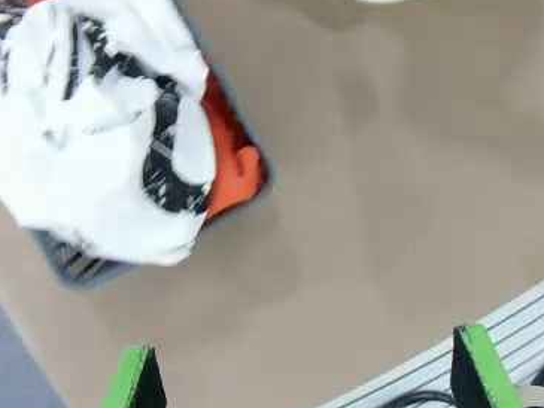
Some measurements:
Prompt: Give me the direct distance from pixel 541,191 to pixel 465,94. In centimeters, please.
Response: Estimated: 15.1 centimeters.

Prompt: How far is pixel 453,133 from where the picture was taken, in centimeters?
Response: Depth: 57.5 centimeters.

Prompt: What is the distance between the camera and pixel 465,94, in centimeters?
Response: Roughly 56.9 centimeters from the viewpoint.

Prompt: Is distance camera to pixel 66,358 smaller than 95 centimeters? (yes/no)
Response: Yes

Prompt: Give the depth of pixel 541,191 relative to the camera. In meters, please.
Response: About 0.586 meters from the camera.

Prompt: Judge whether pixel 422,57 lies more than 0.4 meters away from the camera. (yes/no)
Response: Yes

